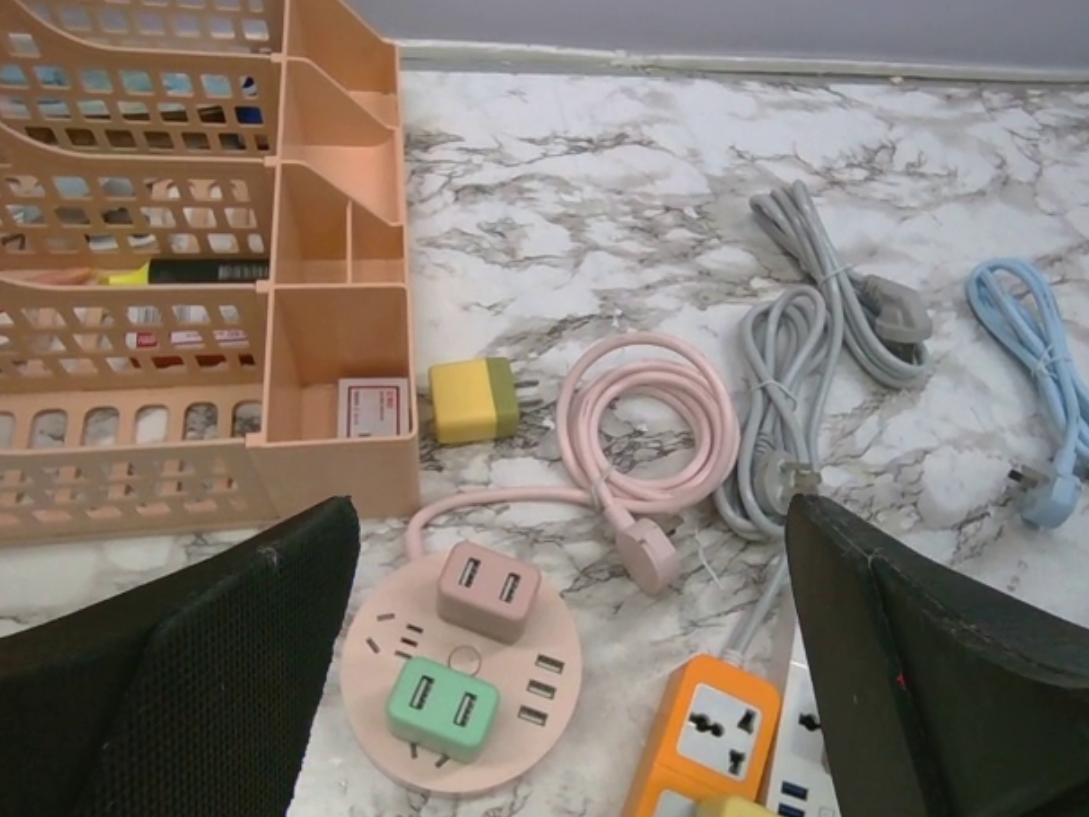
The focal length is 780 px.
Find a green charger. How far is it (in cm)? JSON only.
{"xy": [442, 702], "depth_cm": 29.8}
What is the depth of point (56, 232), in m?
0.413
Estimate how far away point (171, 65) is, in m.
0.419
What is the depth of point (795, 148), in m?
0.613
